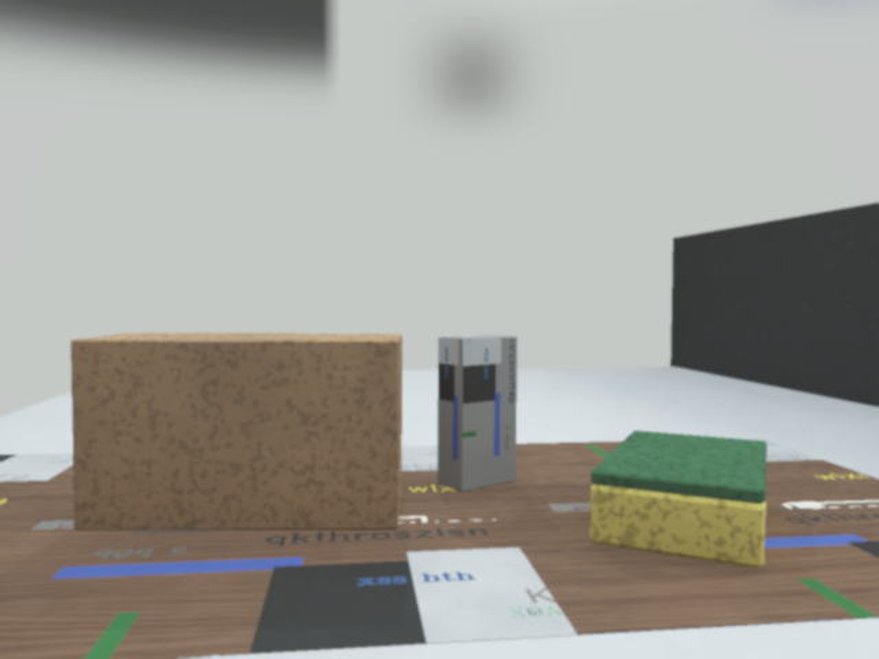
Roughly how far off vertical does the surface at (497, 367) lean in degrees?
0 degrees
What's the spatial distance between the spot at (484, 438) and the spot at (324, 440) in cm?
11 centimeters
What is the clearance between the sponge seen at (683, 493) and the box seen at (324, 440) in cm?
9 centimeters
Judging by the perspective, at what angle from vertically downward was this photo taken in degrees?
87 degrees
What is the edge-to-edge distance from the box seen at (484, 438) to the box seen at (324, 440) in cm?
3 centimeters
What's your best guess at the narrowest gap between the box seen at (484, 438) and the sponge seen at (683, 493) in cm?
6 centimeters
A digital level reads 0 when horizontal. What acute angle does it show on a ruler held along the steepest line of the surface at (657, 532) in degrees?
90 degrees
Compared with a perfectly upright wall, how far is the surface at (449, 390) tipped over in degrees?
0 degrees
